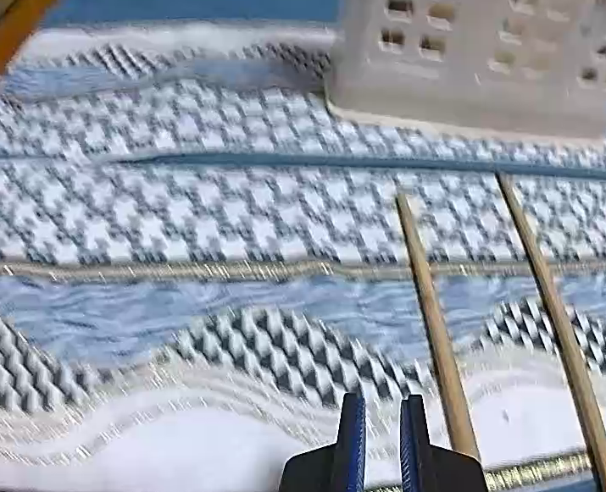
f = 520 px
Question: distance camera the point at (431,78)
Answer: 270 mm

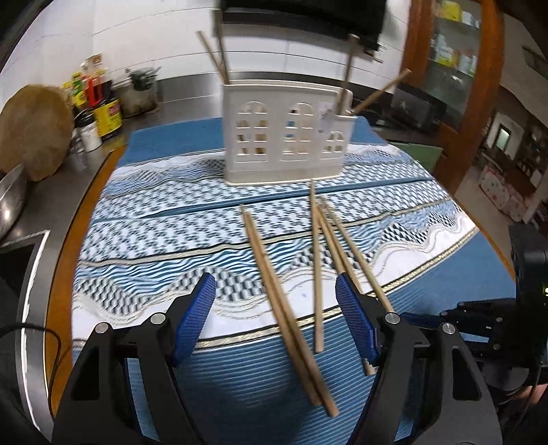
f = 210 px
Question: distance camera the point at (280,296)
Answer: 185 mm

